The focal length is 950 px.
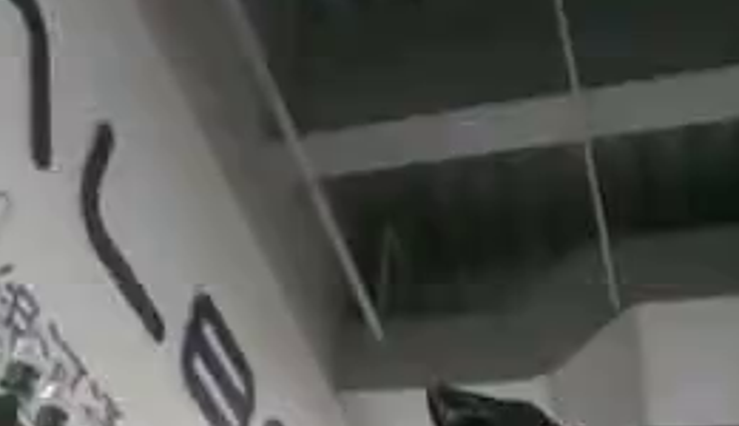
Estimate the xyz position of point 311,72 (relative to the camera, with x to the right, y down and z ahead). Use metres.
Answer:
(-0.141, -0.326, 2.192)

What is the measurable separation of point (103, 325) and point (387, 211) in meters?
1.375

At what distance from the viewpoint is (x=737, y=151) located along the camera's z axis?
224.0cm

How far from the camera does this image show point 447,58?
2.067 m

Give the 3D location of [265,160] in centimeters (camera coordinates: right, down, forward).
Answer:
(-22.2, -11.0, 197.7)

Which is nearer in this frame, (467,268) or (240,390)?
(240,390)

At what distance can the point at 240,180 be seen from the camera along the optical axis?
5.959 ft

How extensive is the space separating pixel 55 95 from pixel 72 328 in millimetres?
308

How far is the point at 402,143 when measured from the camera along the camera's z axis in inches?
82.68

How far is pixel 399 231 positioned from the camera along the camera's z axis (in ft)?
8.563

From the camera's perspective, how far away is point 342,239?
7.809 feet

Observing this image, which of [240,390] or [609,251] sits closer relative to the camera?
[240,390]

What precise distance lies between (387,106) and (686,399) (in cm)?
111.5

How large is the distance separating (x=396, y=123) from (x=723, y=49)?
0.624m

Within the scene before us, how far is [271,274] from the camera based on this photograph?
1.933 m

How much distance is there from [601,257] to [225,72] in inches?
43.68

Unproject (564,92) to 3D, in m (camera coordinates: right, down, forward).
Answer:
(0.368, -0.237, 1.941)

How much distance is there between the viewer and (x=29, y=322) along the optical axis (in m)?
1.078

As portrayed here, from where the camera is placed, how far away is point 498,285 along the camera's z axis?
2.498 metres

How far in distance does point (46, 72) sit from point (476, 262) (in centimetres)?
163.8
